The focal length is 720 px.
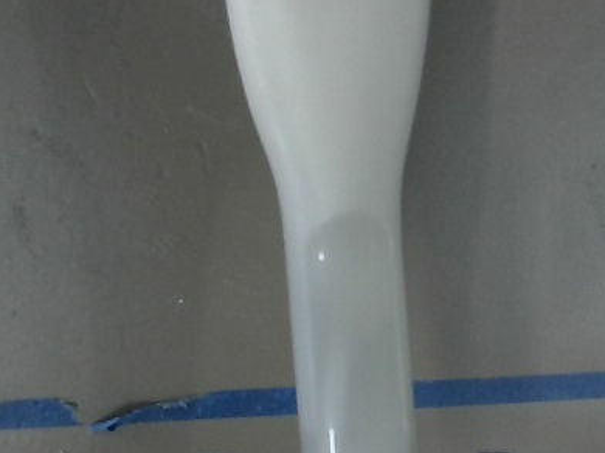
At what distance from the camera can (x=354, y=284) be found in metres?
0.144

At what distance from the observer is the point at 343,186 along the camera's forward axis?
138mm

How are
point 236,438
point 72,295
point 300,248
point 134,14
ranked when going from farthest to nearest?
point 236,438 → point 72,295 → point 134,14 → point 300,248

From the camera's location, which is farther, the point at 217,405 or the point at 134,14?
the point at 217,405

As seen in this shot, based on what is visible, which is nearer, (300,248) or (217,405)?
(300,248)

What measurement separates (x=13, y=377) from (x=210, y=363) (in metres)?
0.056

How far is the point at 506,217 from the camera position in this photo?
20.5 cm

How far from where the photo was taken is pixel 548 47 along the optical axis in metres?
0.189

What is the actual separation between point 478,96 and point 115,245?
0.105 meters

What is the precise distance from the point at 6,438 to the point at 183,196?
0.091m

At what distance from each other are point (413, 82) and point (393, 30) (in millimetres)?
12

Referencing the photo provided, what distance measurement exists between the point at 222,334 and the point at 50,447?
0.206ft

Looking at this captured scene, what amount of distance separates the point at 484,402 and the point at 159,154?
127 mm

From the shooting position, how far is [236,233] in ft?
0.645

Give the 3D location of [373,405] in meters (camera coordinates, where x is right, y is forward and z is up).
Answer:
(0.014, 0.146, -0.037)

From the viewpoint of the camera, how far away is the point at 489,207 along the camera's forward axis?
0.665 feet

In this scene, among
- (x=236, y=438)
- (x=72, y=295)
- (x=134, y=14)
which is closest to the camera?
(x=134, y=14)

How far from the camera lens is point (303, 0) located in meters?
0.125

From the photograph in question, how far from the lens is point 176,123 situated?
0.184 meters

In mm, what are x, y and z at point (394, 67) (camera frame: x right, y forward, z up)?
(17, 133, 30)

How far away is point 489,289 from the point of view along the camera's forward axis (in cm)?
21.2

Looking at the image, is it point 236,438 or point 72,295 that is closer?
point 72,295

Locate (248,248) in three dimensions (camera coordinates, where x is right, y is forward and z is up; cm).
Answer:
(-1.5, 19.9, -0.6)
